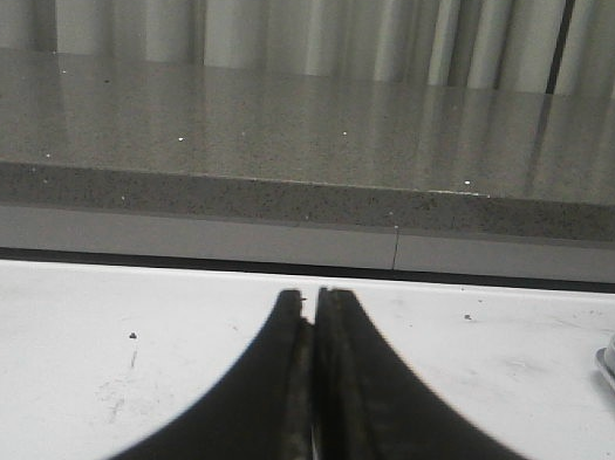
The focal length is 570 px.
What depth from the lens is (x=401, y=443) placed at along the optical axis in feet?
0.223

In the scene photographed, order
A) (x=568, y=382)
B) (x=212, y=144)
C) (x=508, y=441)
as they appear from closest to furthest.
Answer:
(x=508, y=441) → (x=568, y=382) → (x=212, y=144)

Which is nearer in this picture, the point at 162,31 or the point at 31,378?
the point at 31,378

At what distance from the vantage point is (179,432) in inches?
2.74

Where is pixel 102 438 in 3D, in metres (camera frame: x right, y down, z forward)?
(-0.122, 0.123, 0.354)

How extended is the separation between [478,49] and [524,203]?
55.6cm

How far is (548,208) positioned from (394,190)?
0.145 meters

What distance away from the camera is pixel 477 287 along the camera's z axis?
564 millimetres

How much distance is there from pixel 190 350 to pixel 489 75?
0.791m

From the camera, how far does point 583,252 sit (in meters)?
0.558

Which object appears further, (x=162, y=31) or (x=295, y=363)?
(x=162, y=31)

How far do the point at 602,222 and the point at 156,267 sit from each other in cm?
42.2

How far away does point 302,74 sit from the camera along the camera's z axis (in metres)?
1.055

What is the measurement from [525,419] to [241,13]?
82.1 centimetres

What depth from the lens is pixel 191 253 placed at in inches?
21.91

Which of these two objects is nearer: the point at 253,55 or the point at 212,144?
the point at 212,144

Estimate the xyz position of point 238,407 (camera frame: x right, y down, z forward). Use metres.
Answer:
(-0.009, 0.023, 0.076)

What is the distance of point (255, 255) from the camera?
55.9 cm

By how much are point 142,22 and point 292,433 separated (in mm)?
1066

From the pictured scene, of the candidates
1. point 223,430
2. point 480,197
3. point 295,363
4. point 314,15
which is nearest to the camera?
point 223,430

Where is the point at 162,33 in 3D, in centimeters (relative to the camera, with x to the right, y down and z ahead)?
(-25.7, -34.9, 101.0)

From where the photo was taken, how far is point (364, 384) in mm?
82

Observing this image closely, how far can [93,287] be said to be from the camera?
51.2 centimetres
